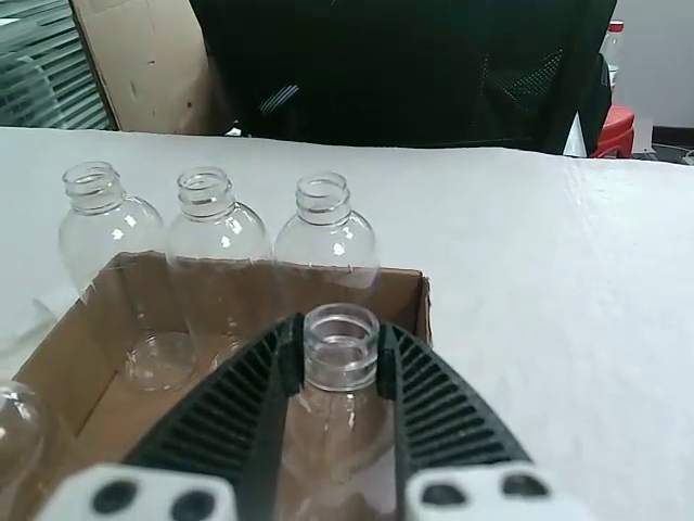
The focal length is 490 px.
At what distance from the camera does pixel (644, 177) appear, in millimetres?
approx. 330mm
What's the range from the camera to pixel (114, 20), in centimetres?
approx. 96.6cm
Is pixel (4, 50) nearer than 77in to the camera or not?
yes
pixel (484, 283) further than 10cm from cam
yes
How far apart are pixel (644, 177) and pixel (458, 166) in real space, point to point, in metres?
approx. 0.123m
